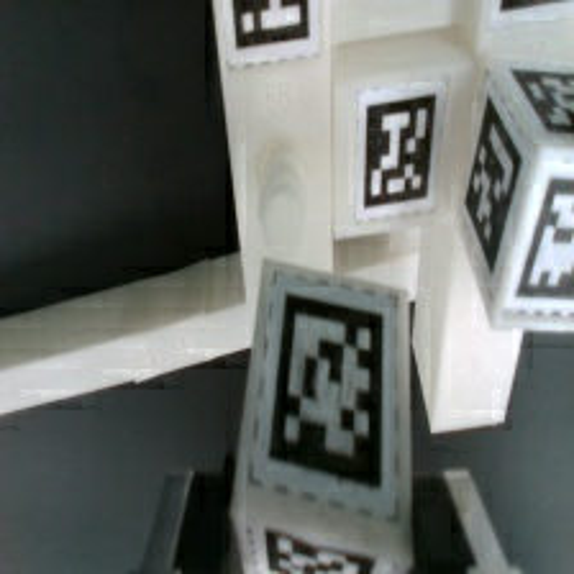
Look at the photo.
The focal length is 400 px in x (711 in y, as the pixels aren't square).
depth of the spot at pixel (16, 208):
24 cm.
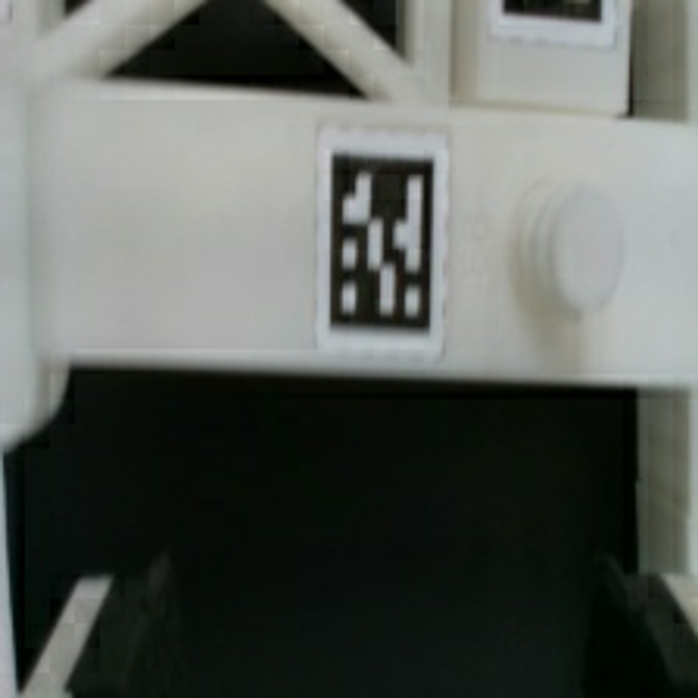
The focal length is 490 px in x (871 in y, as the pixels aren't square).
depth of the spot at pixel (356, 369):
10 cm.
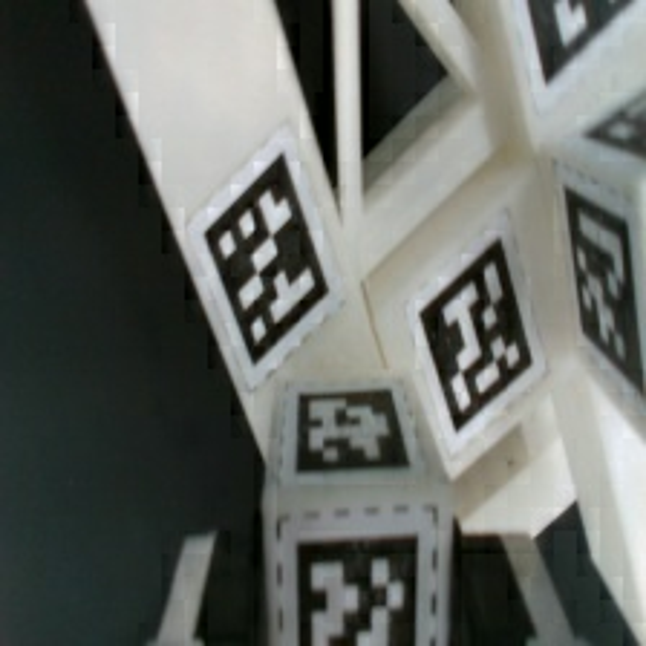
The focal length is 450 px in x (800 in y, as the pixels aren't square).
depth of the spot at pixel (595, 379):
10 cm.
